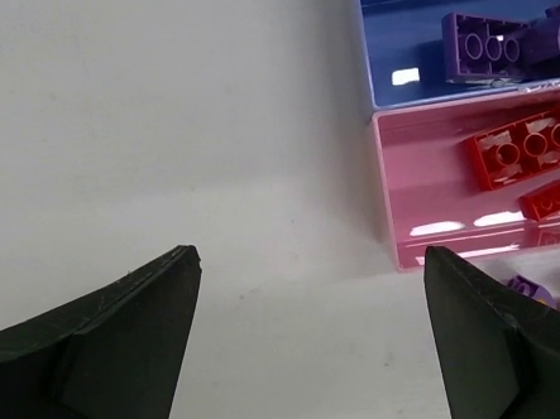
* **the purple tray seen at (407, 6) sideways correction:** right: 0.053 meters
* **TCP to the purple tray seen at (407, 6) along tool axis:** 0.185 meters
